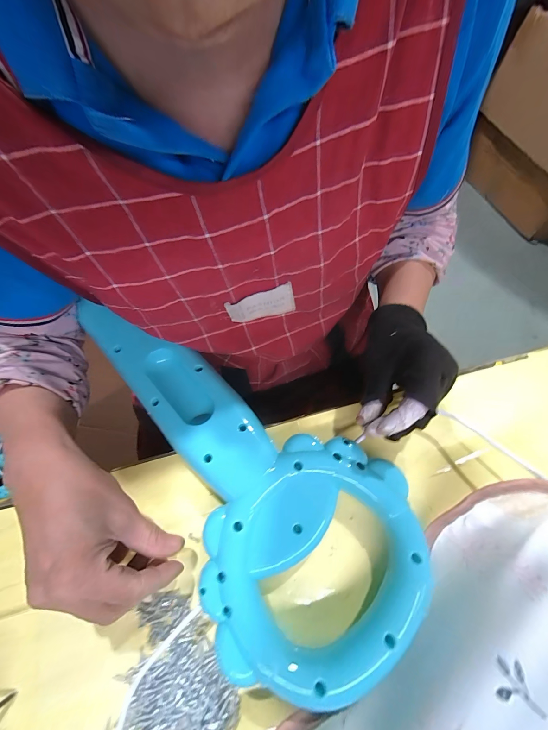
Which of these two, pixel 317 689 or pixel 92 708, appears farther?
pixel 92 708

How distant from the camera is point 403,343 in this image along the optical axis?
0.25m

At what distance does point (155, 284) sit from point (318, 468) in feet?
0.67

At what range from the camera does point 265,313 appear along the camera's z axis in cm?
28.9

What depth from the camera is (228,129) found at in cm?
16.6

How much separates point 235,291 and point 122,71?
0.14 metres

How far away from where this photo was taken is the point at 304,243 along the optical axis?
0.23 metres

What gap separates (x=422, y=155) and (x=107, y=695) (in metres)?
0.47

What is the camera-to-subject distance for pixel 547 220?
1.16 meters

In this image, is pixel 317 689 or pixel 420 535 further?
pixel 420 535

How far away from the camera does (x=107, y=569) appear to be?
18.5cm

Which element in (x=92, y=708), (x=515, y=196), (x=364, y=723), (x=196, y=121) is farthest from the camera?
(x=515, y=196)

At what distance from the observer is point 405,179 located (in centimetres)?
21.7

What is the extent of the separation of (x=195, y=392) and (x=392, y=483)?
19.6 centimetres

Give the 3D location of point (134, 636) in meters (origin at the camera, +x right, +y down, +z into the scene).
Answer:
(-0.113, 0.221, 0.232)

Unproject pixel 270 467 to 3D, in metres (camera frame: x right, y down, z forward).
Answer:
(-0.004, 0.090, 0.250)

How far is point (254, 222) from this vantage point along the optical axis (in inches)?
7.85

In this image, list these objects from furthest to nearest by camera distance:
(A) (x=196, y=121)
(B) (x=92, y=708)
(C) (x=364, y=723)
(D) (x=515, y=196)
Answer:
(D) (x=515, y=196) → (B) (x=92, y=708) → (C) (x=364, y=723) → (A) (x=196, y=121)

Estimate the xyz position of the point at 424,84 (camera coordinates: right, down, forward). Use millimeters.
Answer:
(92, -172, 175)

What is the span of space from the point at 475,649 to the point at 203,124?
359mm

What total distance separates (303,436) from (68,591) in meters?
0.19

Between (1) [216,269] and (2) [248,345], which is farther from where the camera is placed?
(2) [248,345]

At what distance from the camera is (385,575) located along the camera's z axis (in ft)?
0.73
